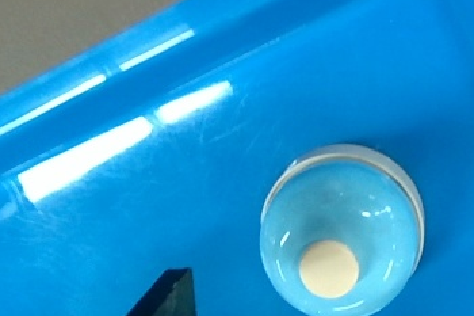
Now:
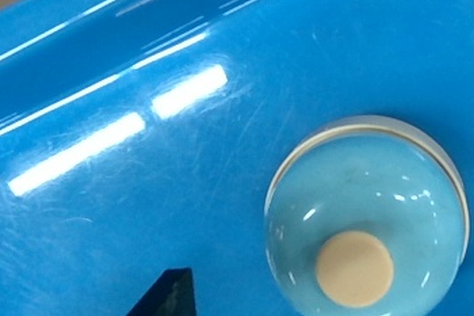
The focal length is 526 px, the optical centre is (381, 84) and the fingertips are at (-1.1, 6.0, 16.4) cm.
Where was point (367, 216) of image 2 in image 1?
[340, 228]
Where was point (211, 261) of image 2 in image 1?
[218, 260]
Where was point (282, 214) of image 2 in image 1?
[274, 227]
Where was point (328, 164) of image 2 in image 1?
[309, 188]
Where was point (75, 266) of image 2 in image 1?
[108, 267]
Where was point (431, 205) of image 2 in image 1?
[390, 218]
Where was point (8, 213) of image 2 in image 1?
[52, 225]
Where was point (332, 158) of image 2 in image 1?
[312, 182]
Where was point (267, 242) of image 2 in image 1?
[263, 246]
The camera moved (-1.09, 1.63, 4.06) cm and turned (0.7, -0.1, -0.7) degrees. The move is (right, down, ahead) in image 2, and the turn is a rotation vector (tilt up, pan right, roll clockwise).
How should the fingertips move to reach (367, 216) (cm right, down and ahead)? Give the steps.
Same point in image 1: (340, 228)
Lens distortion: small
Corrected for the turn = (340, 228) rotated by (-0.7, 0.1, 0.7) degrees = (339, 234)
Disparity in x = 339 - 367 = -28 px
Pixels from centre = 339 - 381 = -42 px
Depth = (focal length * move right - pixels from centre * move ahead) / disparity = (526 * (-1.09) - (-42) * 4.06) / (-28) = (-573.34 - (-170.52)) / (-28) = -402.82 / (-28) = 14.4 cm
Right of the camera = (x - centre x) * depth / focal length = (367 - 381) * 14.4 / 526 = -0.4 cm
Down from the camera = (y - centre y) * depth / focal length = (216 - 84) * 14.4 / 526 = 3.6 cm
Offset = (right, down, depth) - fingertips = (-0.4, 3.6, 14.4) - (-1.1, 6.0, 16.4) = (0.7, -2.4, -2.0) cm
Between the fingers? no
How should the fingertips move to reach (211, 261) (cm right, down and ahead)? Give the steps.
Same point in image 1: (218, 260)
Lens distortion: small
Corrected for the turn = (218, 260) rotated by (-0.7, 0.1, 0.7) degrees = (216, 265)
Disparity in x = 216 - 211 = 5 px, too small to triangulate
Depth by eye: about 18.2 cm
Right of the camera = (x - centre x) * depth / focal length = (211 - 381) * 18.2 / 526 = -5.9 cm
Down from the camera = (y - centre y) * depth / focal length = (261 - 84) * 18.2 / 526 = 6.1 cm
Offset = (right, down, depth) - fingertips = (-5.9, 6.1, 18.2) - (-1.1, 6.0, 16.4) = (-4.8, 0.1, 1.8) cm
Between the fingers? no
